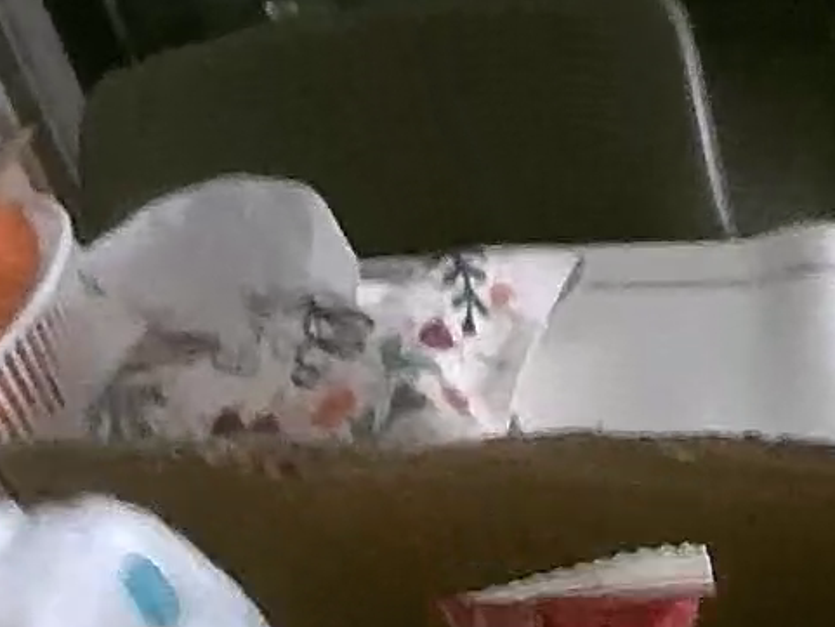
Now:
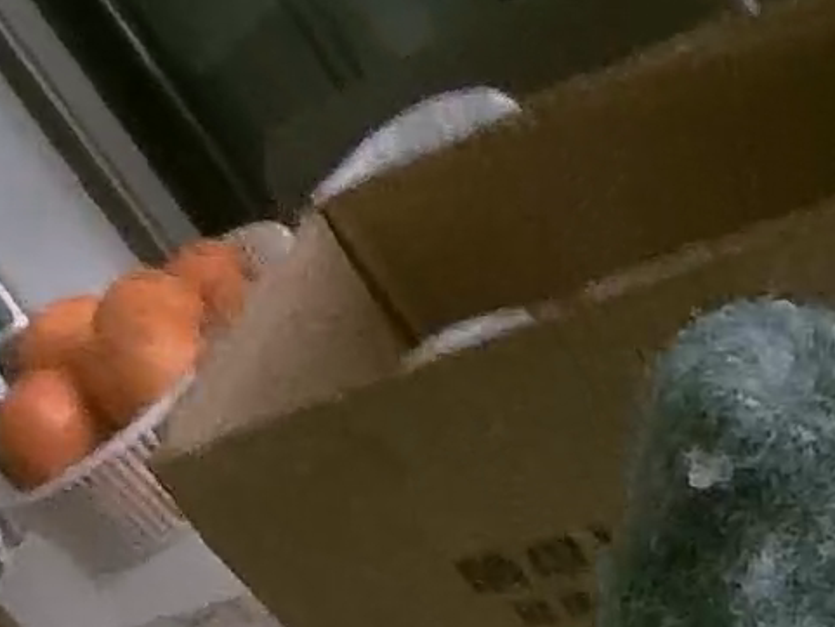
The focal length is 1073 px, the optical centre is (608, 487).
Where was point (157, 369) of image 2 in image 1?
out of view
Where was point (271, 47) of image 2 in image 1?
out of view
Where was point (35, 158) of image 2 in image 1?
out of view
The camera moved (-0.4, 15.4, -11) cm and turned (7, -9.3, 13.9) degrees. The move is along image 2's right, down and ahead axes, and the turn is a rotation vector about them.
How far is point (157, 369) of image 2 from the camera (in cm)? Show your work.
Match in image 1: out of view, so can't triangulate
Depth by eye ≈ 52.8 cm
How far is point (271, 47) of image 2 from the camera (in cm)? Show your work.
Match in image 1: out of view, so can't triangulate
Depth by eye ≈ 155.5 cm
